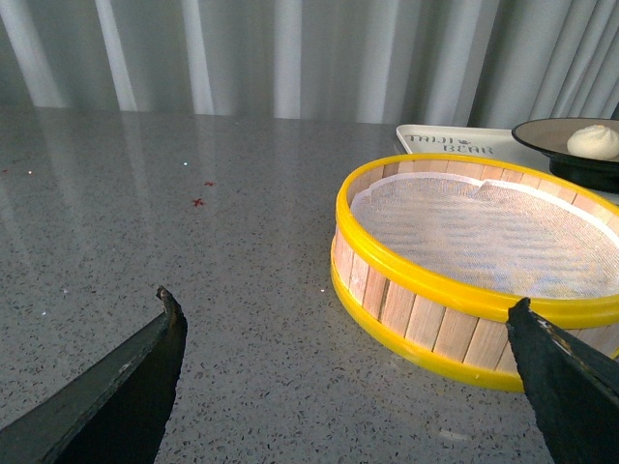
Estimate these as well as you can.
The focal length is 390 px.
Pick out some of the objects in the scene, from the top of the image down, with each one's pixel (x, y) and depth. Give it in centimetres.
1. white steamed bun: [594, 141]; 46.6 cm
2. white bread tray: [487, 143]; 64.0 cm
3. round wooden steamer basket: [447, 327]; 21.6 cm

